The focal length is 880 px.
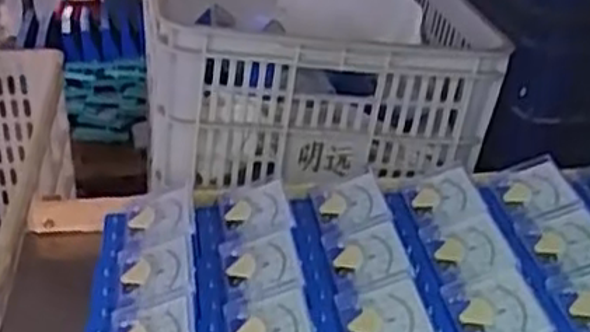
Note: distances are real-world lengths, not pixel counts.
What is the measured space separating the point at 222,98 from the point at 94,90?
0.91m

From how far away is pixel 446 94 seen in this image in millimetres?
1010

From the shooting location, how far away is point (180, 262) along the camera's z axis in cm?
76.4

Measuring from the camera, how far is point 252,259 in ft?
2.50

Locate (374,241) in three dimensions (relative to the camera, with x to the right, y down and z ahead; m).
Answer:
(0.072, 0.069, 0.804)

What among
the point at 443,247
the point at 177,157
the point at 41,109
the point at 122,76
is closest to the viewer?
the point at 443,247

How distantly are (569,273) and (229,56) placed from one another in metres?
0.41

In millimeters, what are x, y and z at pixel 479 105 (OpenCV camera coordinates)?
(211, -69, 1017)

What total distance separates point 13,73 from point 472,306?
0.81 meters

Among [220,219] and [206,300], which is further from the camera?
[220,219]

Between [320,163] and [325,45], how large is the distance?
0.17 meters

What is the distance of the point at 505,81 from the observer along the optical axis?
39.51 inches

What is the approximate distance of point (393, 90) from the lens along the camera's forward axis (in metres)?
1.00

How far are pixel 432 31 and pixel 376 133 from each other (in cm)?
25.8

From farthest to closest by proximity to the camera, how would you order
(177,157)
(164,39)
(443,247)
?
(177,157)
(164,39)
(443,247)

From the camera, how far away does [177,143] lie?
3.331 feet

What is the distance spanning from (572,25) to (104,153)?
3.299 feet

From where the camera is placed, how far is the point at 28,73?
124.7cm

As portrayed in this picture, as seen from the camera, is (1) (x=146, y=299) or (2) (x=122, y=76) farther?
(2) (x=122, y=76)

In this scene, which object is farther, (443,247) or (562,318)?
(443,247)

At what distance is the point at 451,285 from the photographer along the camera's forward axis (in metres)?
0.76

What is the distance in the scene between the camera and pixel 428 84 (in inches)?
39.17

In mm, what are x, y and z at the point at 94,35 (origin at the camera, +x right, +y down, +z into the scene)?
(-461, -300, 2004)
